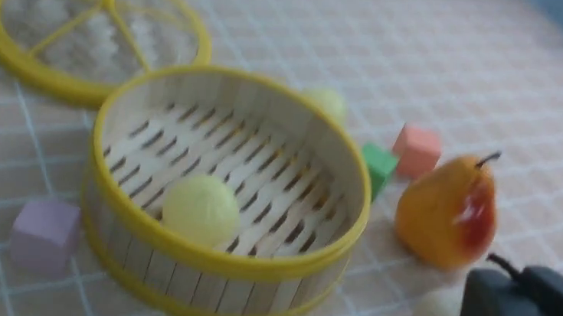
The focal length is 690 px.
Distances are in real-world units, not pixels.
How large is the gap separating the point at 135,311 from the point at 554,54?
0.759 meters

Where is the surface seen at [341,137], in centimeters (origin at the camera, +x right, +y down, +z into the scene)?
(5.0, -1.8, 58.7)

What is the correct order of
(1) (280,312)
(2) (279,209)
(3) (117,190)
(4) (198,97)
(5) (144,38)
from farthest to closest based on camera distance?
(5) (144,38) → (4) (198,97) → (2) (279,209) → (1) (280,312) → (3) (117,190)

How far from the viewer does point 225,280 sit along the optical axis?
0.454 metres

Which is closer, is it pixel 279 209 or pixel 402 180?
pixel 279 209

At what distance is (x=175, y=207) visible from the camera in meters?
0.476

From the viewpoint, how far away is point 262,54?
76.3 centimetres

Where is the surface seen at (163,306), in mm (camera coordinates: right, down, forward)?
(-81, 103, 475)

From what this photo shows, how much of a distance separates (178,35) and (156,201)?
244mm

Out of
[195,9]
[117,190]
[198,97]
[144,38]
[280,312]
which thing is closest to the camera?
[117,190]

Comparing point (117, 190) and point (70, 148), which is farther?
point (70, 148)

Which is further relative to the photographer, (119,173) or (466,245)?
(466,245)

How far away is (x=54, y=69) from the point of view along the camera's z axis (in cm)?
60.7

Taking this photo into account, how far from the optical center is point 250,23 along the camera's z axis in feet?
2.641

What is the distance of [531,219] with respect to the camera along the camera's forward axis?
2.276 feet

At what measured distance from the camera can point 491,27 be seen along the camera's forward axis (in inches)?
39.33

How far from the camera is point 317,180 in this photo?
1.927 feet

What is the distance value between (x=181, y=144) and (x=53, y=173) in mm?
105

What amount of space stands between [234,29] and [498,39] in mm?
405

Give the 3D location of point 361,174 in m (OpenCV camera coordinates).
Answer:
(0.064, 0.013, 0.561)

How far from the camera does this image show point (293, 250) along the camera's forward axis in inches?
20.21

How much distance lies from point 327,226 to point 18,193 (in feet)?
0.780

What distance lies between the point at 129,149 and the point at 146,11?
0.707 feet
